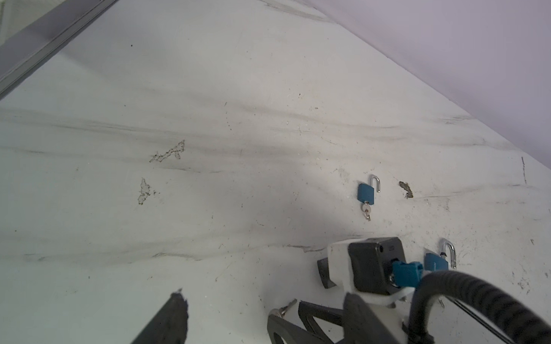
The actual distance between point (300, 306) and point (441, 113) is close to 49.4 centimetres.
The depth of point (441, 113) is 55.4 centimetres.
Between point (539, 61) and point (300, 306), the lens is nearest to point (300, 306).
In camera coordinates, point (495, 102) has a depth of 57.4 centimetres.
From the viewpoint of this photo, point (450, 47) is 52.1 centimetres away.
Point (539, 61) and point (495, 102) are 10.1 centimetres apart.
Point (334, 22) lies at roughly 53.0 centimetres from the camera.
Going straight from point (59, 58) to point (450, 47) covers 66.5 centimetres.
